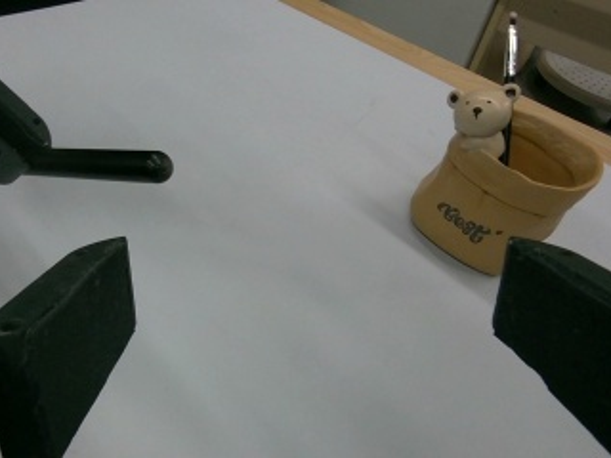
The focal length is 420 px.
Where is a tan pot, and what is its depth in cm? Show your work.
Position in the image: (484, 203)
Edges: (446, 249), (555, 126)
Span in pixels = √((555 − 446)² + (249 − 126)²) = 164 px
True span ≈ 9.7 cm
Depth = focal length × true span ÷ span in pixels = 420 × 9.7 ÷ 164 = 24.8 cm
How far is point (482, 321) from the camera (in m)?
0.241
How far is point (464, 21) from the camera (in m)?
1.337
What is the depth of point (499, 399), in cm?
21.1
